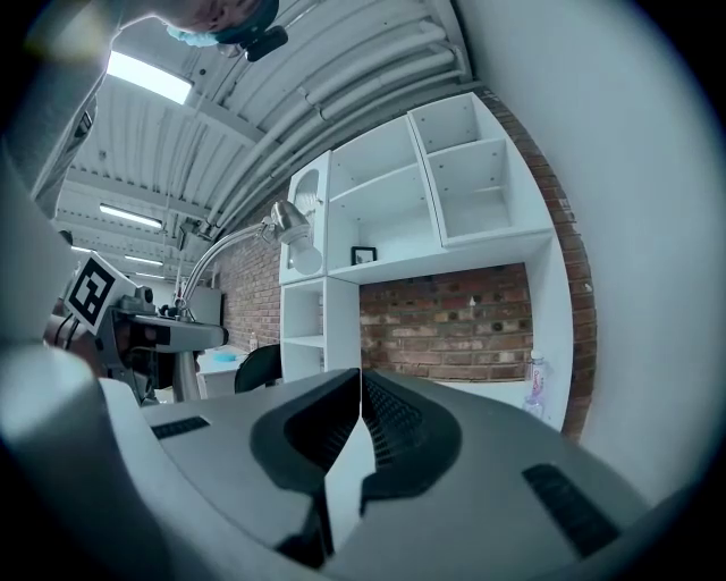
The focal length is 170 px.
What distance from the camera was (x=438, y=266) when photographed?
53.9 centimetres

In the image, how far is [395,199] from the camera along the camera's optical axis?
66.3cm

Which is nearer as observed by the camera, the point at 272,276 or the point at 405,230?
the point at 405,230

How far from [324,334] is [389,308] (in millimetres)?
345

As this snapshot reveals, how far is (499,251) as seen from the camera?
40.0 cm

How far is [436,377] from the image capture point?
64.5 centimetres

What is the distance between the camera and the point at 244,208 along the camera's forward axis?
2.020m

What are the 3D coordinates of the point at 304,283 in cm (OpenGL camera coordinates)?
(-23.8, 1.6, -67.3)

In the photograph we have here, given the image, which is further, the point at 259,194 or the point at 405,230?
the point at 259,194

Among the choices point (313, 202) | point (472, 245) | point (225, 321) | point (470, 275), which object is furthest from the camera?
point (225, 321)

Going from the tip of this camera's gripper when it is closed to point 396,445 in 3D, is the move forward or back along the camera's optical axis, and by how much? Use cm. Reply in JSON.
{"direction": "back", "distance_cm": 4.2}

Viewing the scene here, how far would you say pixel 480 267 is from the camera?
1.835ft

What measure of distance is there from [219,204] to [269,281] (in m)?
1.545

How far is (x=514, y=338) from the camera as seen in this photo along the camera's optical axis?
1.678ft

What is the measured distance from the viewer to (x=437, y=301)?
0.690 meters

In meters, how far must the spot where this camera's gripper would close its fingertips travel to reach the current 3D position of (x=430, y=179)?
0.540

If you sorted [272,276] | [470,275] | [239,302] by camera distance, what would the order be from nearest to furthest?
[470,275] < [272,276] < [239,302]

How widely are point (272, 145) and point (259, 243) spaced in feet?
3.637

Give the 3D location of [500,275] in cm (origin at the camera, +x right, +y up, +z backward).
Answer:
(54.0, 4.7, -56.6)

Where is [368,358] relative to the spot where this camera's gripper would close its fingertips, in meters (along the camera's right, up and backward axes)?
(0.032, -0.304, -0.716)

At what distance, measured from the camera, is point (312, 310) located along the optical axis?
34.56 inches

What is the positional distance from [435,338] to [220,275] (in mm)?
3196

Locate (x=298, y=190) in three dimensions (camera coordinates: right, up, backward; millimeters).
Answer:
(-342, 517, -810)

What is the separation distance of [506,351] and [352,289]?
0.681m

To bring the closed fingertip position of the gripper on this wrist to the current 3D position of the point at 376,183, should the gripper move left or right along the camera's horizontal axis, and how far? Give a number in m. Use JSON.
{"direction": "right", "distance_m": 0.054}

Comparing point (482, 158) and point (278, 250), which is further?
point (278, 250)

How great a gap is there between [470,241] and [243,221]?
2805 mm
